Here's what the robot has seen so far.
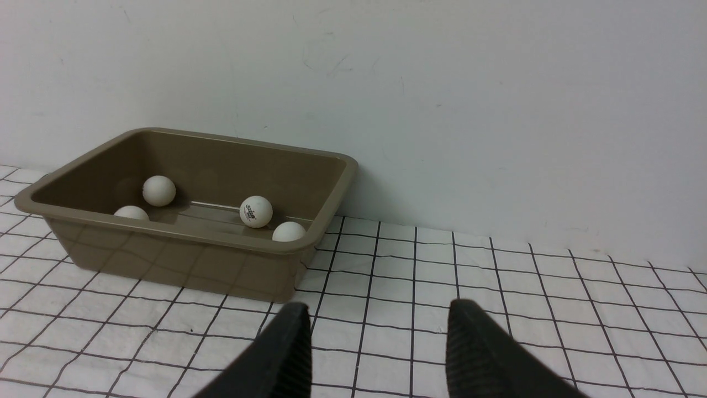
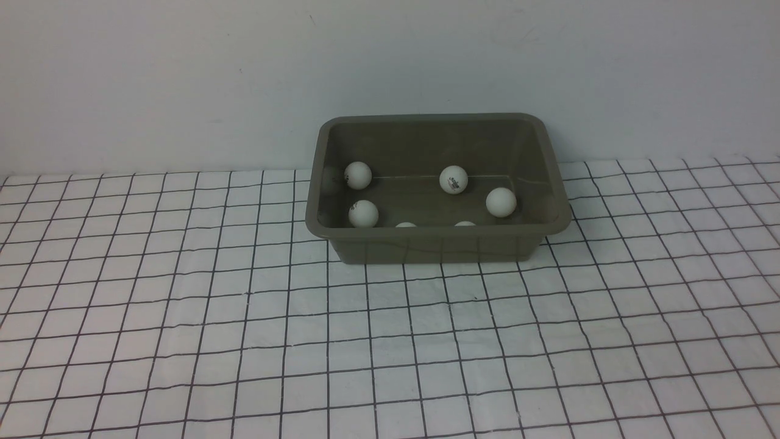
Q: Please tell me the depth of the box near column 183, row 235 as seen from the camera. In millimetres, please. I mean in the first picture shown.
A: around 459 millimetres
